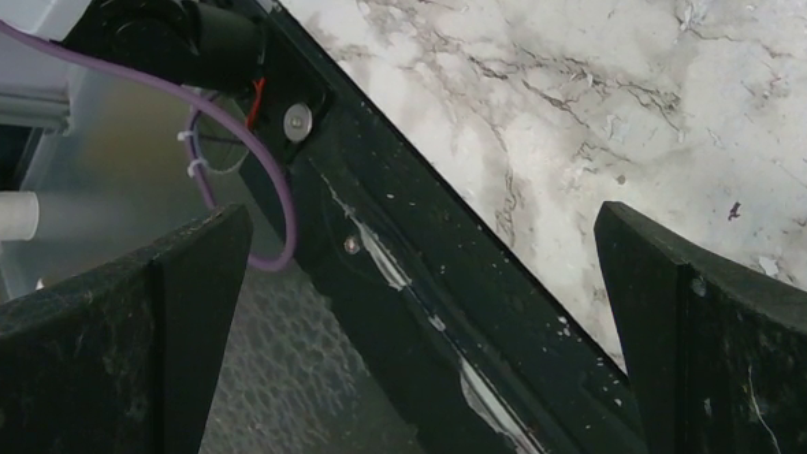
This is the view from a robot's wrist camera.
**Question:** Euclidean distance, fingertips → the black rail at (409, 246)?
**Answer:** approx 0.225 m

